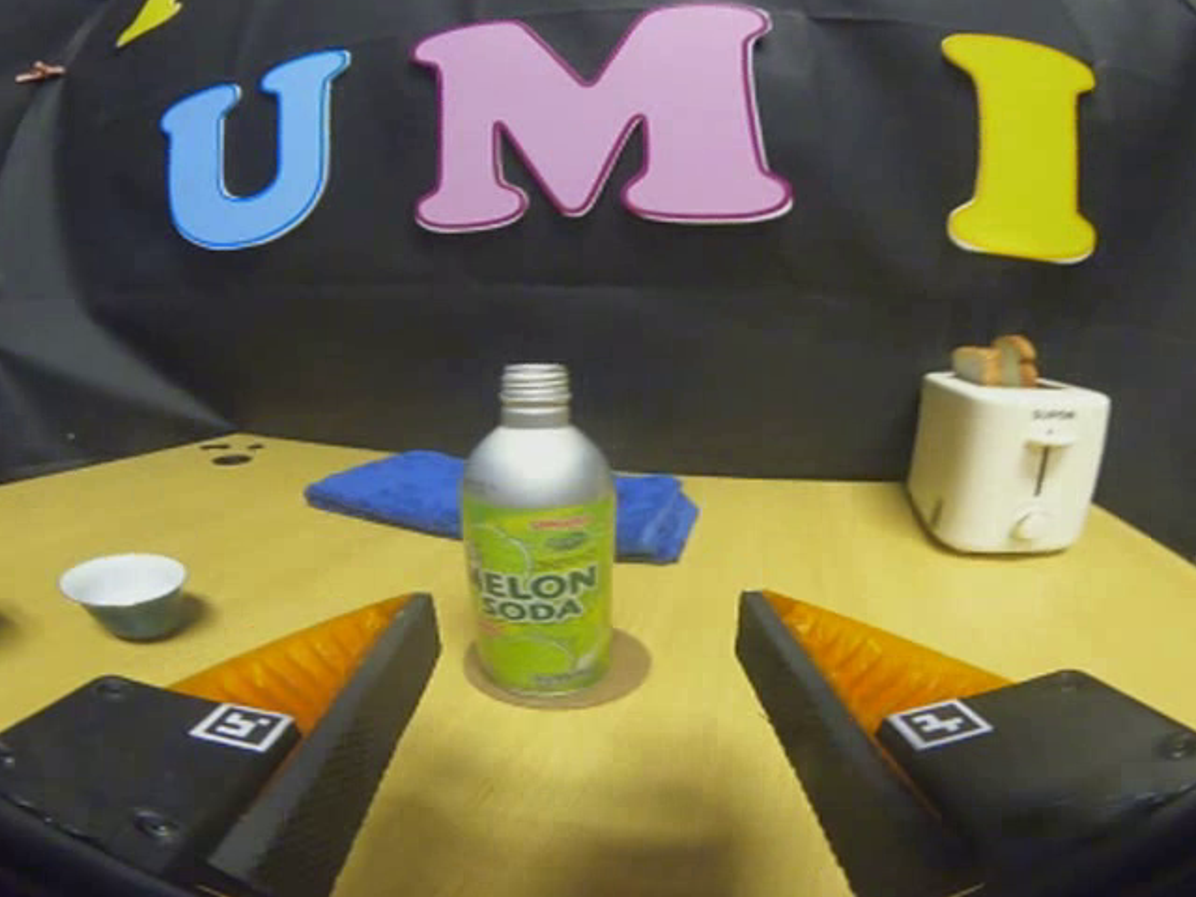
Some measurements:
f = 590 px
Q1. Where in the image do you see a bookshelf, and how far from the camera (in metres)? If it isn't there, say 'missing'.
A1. missing

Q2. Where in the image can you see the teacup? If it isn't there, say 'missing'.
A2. (122, 589)

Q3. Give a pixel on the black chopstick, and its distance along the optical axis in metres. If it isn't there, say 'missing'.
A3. missing

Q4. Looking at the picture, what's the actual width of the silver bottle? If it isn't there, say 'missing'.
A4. ~0.073 m

